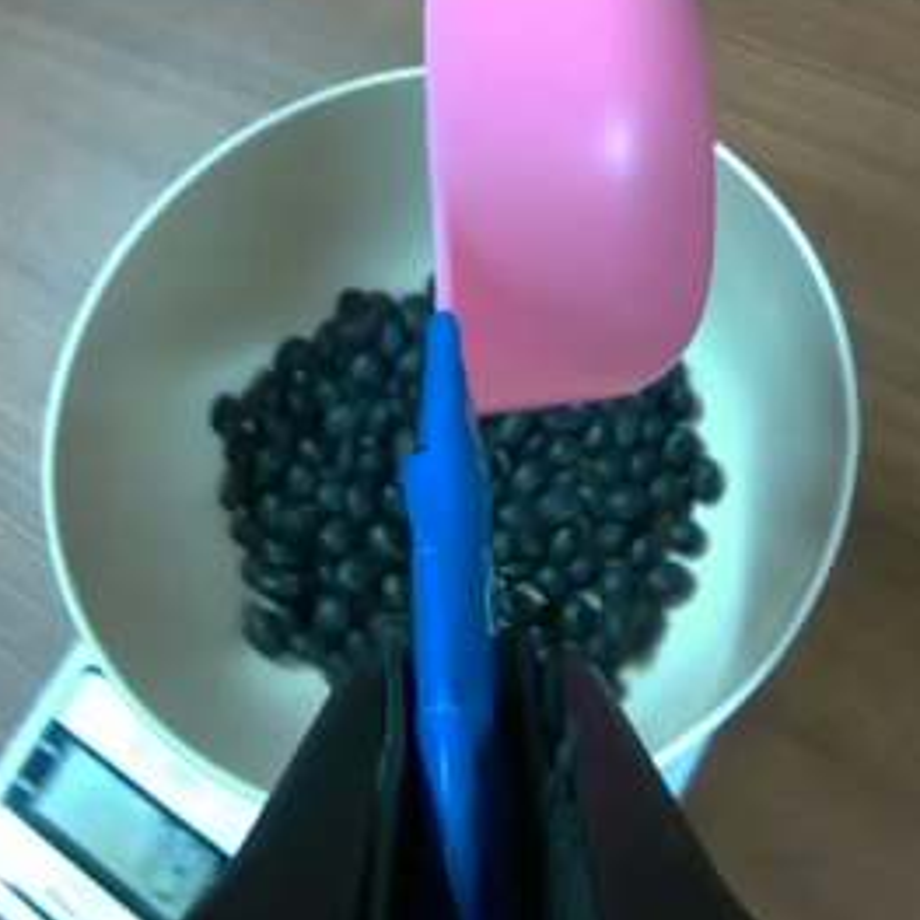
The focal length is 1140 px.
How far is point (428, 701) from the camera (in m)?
0.078
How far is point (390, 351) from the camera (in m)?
0.293
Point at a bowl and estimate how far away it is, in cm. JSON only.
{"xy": [288, 218], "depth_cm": 28.8}
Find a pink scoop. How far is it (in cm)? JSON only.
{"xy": [568, 78], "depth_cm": 12.7}
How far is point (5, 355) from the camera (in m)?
0.374
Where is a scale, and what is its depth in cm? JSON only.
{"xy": [99, 830], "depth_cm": 28.4}
